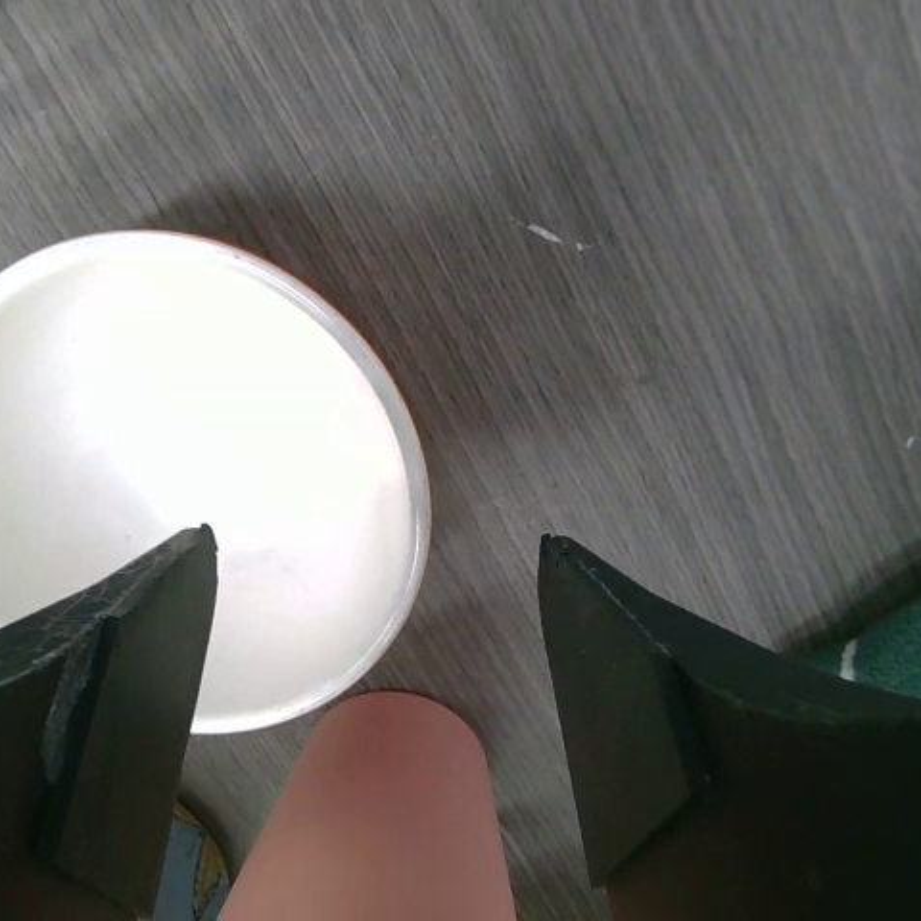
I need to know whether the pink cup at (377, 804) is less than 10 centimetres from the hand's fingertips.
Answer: yep
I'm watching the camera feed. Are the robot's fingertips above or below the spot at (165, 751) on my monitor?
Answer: above
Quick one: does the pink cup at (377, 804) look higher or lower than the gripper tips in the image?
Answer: lower
